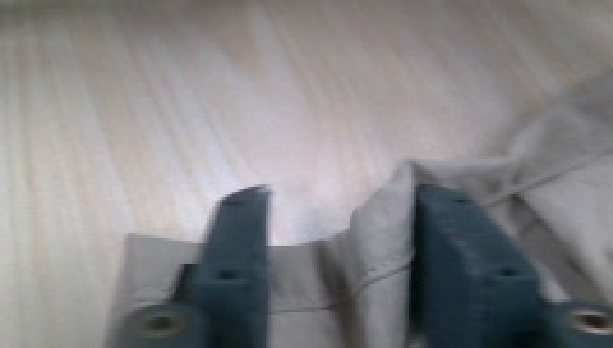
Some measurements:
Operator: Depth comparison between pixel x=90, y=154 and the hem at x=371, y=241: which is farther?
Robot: Pixel x=90, y=154.
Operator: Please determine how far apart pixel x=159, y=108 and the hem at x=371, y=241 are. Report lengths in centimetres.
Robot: Approximately 7.2 centimetres.
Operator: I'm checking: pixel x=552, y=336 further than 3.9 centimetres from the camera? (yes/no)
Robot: Yes.
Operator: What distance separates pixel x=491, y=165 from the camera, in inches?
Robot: Approximately 4.2 inches.
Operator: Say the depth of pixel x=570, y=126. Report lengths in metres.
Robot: Approximately 0.113 metres.
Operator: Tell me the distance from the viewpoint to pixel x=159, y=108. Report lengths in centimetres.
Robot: Approximately 14.0 centimetres.
